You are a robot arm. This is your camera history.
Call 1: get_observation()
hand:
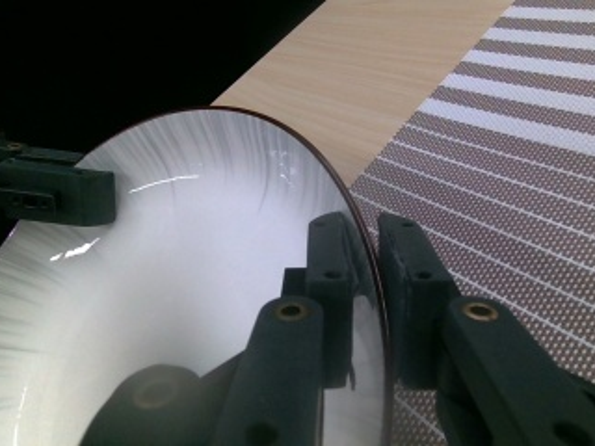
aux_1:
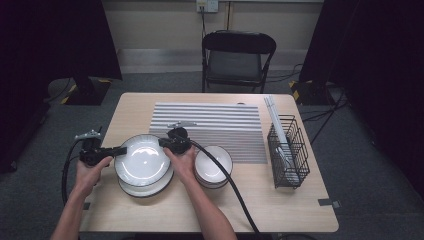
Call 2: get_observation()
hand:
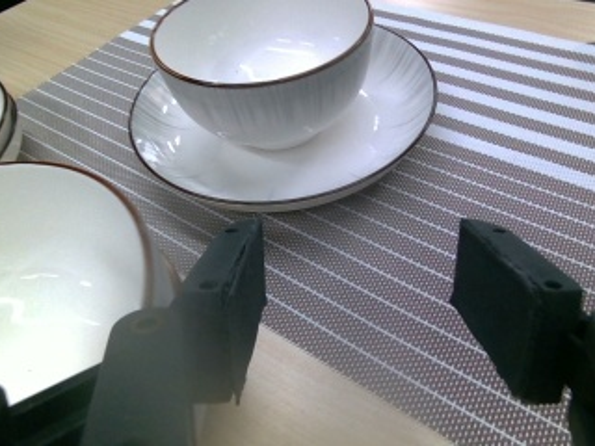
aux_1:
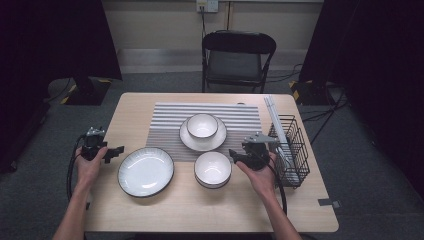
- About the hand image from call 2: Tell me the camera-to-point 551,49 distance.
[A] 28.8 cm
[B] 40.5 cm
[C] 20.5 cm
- [A] 28.8 cm
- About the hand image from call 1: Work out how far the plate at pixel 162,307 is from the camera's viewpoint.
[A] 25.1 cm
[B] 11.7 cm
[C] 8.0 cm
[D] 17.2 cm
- [D] 17.2 cm
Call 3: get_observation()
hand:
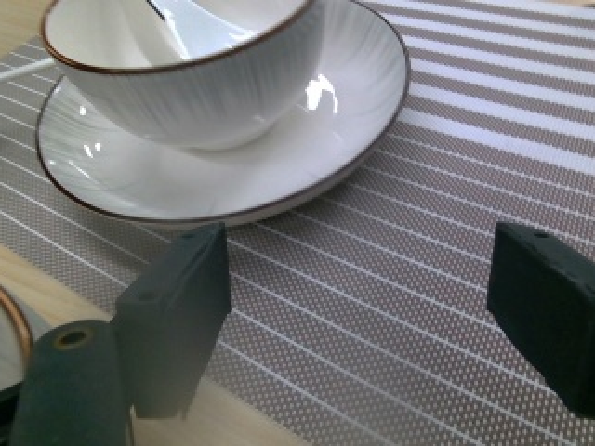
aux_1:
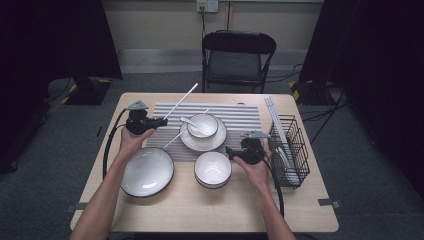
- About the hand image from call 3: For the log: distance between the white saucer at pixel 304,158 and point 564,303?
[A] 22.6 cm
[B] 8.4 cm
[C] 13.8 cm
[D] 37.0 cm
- [C] 13.8 cm
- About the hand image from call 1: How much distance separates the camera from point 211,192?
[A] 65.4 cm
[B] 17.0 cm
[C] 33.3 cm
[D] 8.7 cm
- [B] 17.0 cm
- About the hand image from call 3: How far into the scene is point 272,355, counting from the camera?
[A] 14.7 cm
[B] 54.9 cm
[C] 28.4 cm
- [A] 14.7 cm
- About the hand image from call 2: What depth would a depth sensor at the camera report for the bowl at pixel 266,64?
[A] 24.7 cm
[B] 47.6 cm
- [A] 24.7 cm
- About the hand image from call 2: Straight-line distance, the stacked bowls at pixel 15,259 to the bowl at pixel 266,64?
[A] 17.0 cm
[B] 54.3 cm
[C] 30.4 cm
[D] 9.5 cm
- [A] 17.0 cm
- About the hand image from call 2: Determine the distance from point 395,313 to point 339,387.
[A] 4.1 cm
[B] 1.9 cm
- [A] 4.1 cm
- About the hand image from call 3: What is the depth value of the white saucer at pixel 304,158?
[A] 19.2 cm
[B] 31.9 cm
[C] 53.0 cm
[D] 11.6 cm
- [A] 19.2 cm
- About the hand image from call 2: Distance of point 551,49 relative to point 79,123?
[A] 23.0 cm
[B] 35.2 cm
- [B] 35.2 cm
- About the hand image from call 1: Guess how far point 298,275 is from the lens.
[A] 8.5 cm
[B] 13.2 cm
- [A] 8.5 cm
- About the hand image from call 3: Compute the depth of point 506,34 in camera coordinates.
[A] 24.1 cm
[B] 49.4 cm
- [A] 24.1 cm
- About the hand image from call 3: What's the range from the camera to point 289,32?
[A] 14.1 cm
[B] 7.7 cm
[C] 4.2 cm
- [A] 14.1 cm
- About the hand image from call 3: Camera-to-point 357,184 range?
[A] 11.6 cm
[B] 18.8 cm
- [B] 18.8 cm
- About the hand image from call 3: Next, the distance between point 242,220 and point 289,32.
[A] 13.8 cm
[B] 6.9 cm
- [B] 6.9 cm
